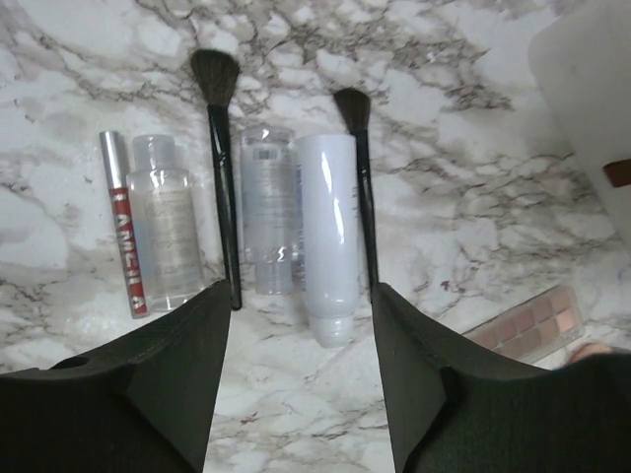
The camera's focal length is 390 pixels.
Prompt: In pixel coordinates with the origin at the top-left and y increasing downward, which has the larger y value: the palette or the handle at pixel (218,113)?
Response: the palette

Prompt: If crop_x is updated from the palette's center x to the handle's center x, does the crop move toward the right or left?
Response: left

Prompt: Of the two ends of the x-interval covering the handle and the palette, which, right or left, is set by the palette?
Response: right

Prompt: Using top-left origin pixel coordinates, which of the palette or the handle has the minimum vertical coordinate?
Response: the handle

